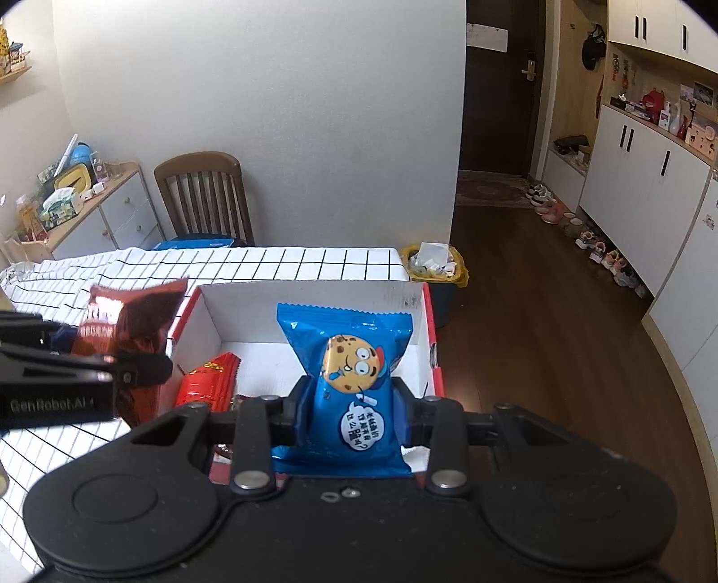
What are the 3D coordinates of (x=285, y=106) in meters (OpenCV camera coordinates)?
(-0.225, -0.671, 0.966)

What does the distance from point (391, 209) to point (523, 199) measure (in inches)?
62.89

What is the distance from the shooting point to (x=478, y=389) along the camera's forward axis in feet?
3.833

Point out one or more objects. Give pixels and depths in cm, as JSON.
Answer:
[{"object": "red packet", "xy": [207, 381], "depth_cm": 30.3}, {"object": "blue cookie packet", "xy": [348, 381], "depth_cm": 11.8}]

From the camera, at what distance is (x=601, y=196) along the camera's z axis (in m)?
1.580

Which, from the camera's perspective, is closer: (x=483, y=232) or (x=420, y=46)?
(x=420, y=46)

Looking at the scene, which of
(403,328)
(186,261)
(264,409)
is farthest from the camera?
(186,261)

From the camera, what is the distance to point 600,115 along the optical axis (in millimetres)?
1383

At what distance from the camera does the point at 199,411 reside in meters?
0.084

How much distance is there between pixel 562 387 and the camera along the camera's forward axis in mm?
1127

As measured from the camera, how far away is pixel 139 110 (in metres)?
0.921

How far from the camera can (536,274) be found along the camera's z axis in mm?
1634

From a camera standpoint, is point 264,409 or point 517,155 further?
point 517,155

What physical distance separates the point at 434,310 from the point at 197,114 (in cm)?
117.1

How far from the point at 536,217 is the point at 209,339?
7.676ft

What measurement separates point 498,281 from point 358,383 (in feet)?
5.458

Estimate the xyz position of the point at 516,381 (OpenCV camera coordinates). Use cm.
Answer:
(64.0, 29.5, 117.6)

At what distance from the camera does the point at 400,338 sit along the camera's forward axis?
12.9cm
